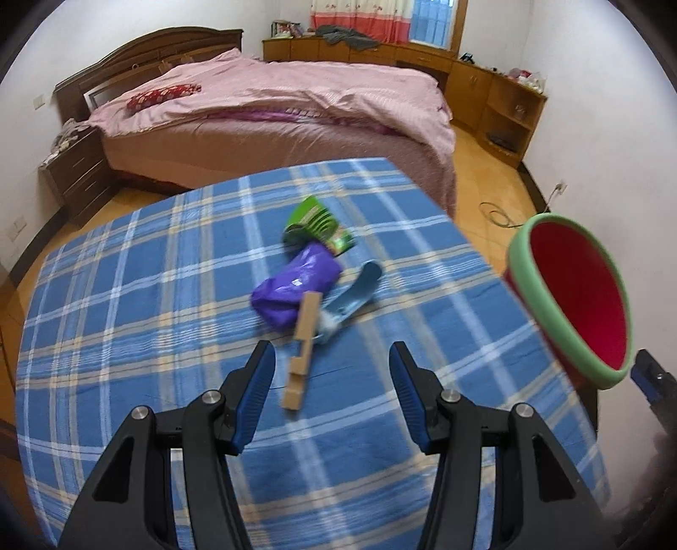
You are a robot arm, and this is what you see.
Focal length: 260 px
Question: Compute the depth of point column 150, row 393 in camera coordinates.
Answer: ~13.9 centimetres

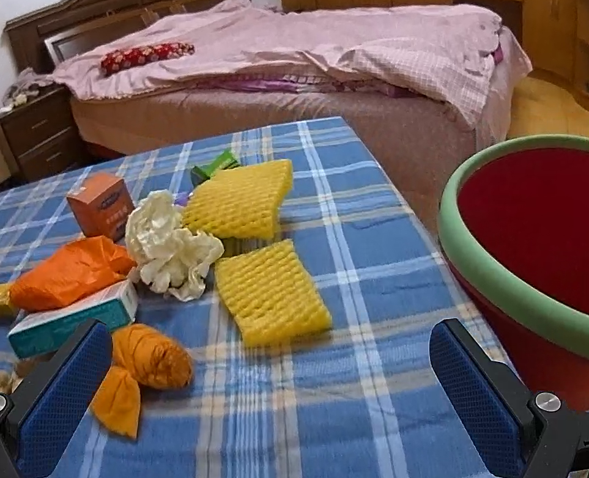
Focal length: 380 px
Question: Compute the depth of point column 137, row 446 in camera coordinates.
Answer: ~16.6 centimetres

